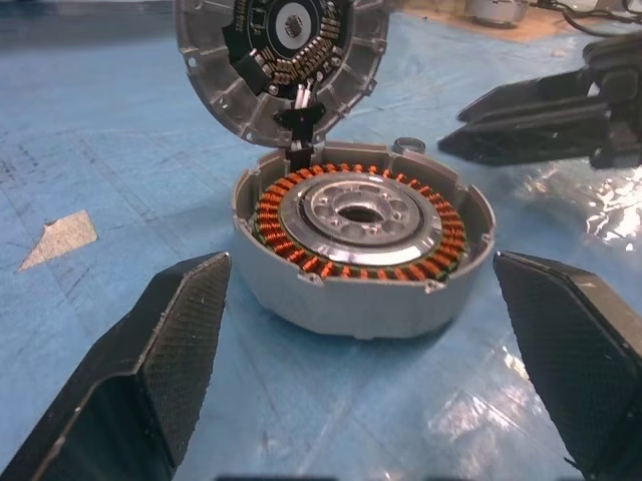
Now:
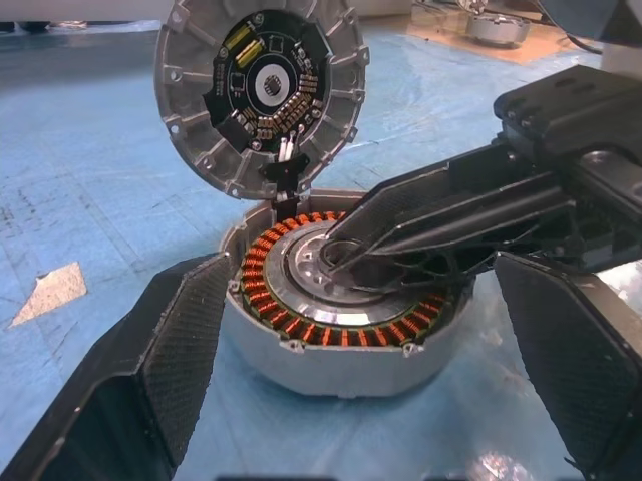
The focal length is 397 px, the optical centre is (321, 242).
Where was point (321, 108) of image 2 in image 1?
[341, 56]
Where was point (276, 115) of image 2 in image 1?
[295, 59]
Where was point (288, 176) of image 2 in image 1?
[303, 125]
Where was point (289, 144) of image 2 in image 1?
[306, 92]
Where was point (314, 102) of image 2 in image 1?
[334, 49]
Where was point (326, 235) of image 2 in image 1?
[342, 183]
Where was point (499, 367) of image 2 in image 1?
hidden
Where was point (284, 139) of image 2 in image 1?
[301, 86]
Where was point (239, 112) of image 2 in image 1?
[257, 52]
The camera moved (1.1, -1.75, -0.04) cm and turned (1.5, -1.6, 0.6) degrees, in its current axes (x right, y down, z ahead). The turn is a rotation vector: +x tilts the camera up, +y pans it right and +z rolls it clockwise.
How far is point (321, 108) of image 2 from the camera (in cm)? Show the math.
Match in image 1: (341, 56)
Lens distortion: small
With the camera's turn undone = (341, 56) rotated by (-1.5, 1.6, -0.6) degrees = (350, 68)
Parallax in y = 68 - 108 = -40 px
Pixels from centre = 68 - 242 = -174 px
Depth = (focal length × move down - pixels from centre × move ahead) / parallax = (397 × (-1.75) - (-174) × (-0.04)) / (-40) = (-694.75 - 6.96) / (-40) = -701.71 / (-40) = 17.5 cm
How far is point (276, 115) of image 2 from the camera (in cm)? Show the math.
Match in image 1: (295, 59)
Lens distortion: small
With the camera's turn undone = (295, 59) rotated by (-1.5, 1.6, -0.6) degrees = (305, 72)
Parallax in y = 72 - 115 = -43 px
Pixels from centre = 72 - 242 = -170 px
Depth = (focal length × move down - pixels from centre × move ahead) / parallax = (397 × (-1.75) - (-170) × (-0.04)) / (-43) = (-694.75 - 6.8) / (-43) = -701.55 / (-43) = 16.3 cm
